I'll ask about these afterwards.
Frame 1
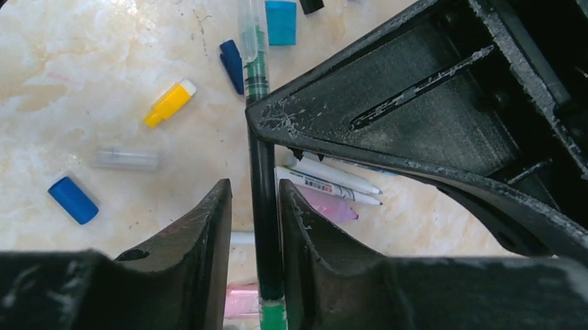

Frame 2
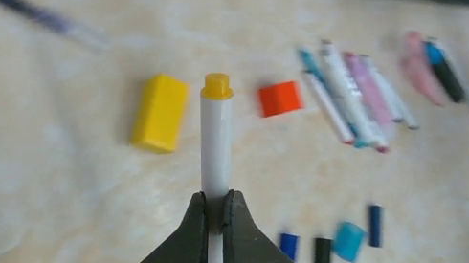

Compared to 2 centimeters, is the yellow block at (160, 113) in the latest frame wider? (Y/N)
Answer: Y.
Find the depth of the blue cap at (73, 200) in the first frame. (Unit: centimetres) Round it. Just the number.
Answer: 22
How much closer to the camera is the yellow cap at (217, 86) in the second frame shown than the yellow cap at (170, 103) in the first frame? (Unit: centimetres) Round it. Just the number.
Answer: 12
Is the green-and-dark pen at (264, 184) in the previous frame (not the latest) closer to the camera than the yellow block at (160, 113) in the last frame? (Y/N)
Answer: Y.
